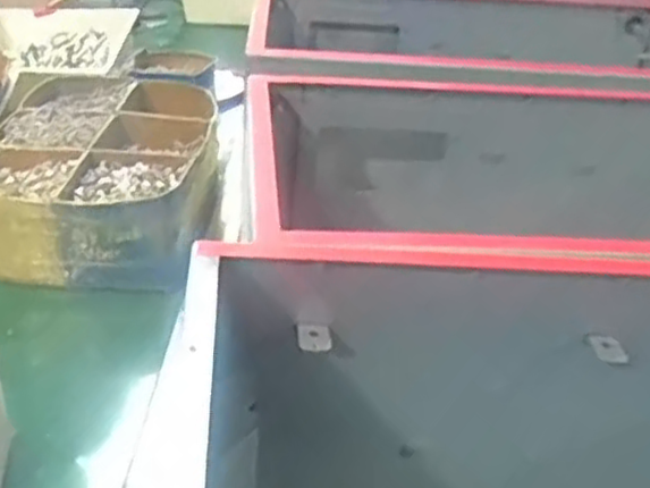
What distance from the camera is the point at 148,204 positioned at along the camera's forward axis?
3.042ft

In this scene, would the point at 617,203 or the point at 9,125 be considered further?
the point at 9,125

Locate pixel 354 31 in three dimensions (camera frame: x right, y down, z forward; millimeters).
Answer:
(42, -301, 1175)

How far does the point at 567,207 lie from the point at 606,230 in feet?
0.164

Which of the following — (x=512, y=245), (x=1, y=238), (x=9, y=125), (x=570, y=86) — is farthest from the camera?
(x=9, y=125)

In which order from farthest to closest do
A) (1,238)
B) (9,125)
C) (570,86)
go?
(9,125) → (1,238) → (570,86)

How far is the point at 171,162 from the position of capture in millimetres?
1040

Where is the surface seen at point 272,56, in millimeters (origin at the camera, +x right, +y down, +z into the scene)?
(-52, -185, 817)

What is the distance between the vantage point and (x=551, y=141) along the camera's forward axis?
81.5 cm

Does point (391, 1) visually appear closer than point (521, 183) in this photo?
No

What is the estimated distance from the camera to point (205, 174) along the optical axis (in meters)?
1.068

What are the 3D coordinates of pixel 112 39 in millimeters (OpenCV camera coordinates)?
(-383, -369, 1484)

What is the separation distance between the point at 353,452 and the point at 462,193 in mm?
374

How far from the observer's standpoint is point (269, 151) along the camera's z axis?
0.613 meters

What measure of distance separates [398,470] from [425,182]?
13.80 inches

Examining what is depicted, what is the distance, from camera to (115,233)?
0.933 meters

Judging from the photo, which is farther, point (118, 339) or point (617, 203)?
point (118, 339)

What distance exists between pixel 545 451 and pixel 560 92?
1.076 ft

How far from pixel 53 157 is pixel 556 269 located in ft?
2.352

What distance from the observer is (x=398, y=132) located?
832 mm

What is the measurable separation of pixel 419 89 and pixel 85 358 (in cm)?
48.8

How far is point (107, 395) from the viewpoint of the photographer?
37.92 inches

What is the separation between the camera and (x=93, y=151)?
1025 millimetres
